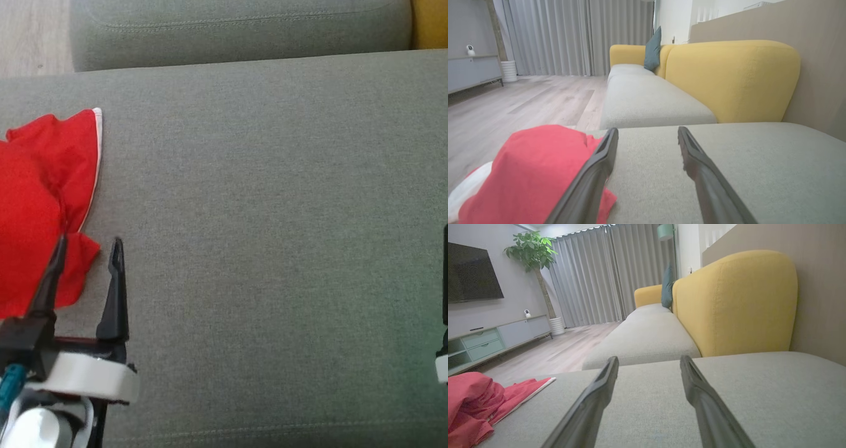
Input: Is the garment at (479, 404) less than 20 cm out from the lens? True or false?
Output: False
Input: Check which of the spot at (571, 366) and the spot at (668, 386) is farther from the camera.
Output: spot at (571, 366)
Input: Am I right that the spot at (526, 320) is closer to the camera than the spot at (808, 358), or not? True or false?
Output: False
